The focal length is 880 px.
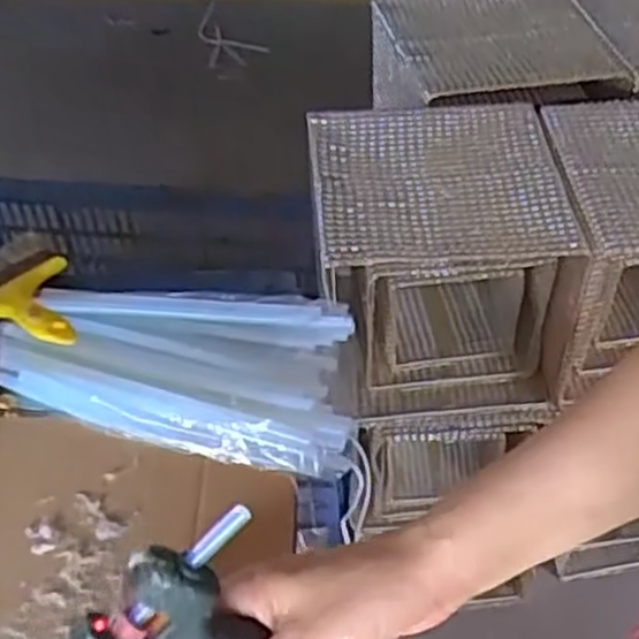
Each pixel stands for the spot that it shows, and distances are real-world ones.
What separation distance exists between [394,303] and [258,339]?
0.985ft

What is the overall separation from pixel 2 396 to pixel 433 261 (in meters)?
0.434

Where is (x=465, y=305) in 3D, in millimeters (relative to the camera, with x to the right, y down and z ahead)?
(200, -19, 1177)

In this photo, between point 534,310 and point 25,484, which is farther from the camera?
point 534,310

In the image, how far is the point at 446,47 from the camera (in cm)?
130.7

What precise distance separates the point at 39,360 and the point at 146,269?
101.1 centimetres

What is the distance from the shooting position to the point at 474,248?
91.7cm

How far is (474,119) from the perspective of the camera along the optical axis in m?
1.108

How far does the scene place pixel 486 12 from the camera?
1.409 m

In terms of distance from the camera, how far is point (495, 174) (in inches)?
39.92

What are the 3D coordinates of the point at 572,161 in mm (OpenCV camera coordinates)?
(306, -190, 1032)

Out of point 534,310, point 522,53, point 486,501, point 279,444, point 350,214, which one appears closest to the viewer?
point 486,501

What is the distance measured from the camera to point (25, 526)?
0.781m

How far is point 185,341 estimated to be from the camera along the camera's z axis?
920mm

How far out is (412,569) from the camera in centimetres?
37.9

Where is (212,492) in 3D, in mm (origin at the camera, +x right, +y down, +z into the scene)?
(-90, 151, 783)

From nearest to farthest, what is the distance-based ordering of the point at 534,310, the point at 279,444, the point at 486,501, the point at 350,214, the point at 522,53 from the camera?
the point at 486,501
the point at 279,444
the point at 350,214
the point at 534,310
the point at 522,53

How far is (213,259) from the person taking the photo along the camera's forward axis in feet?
5.994

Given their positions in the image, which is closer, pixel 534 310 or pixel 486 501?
pixel 486 501

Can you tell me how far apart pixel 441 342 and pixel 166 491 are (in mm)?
515

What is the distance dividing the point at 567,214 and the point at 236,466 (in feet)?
1.475

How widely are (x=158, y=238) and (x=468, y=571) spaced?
4.834 feet

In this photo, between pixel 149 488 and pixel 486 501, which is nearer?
pixel 486 501
